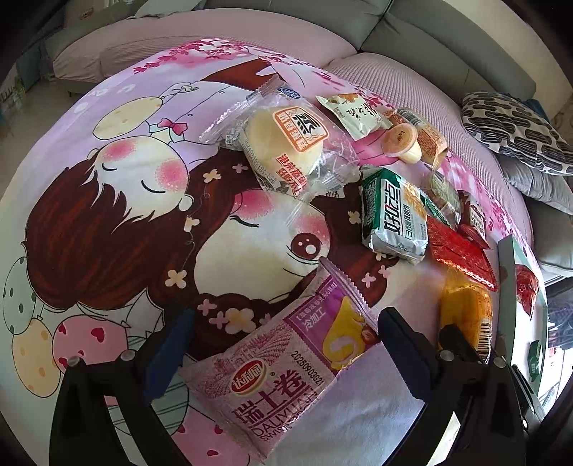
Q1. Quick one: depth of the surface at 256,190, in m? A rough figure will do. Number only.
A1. 0.15

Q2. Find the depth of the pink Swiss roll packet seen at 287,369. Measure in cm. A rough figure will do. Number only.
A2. 8

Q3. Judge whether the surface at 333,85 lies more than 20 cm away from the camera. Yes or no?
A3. Yes

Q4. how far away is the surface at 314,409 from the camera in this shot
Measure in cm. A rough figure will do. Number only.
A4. 10

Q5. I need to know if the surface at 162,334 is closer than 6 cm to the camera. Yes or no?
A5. No

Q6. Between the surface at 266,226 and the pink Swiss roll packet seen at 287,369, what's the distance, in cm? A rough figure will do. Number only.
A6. 9

